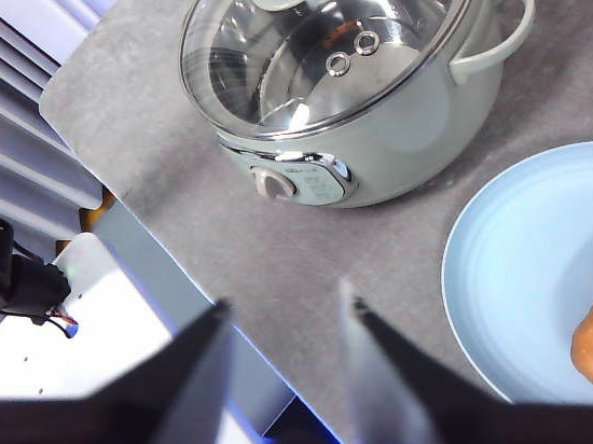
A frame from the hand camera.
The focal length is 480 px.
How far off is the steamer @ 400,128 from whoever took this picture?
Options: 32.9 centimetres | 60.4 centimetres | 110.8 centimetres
32.9 centimetres
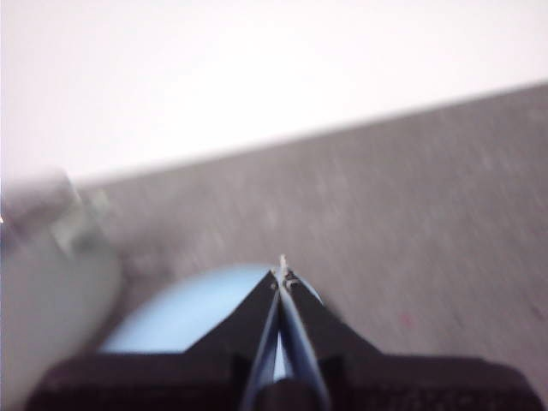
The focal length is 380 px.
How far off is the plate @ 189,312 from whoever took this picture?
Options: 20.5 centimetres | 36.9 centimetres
36.9 centimetres
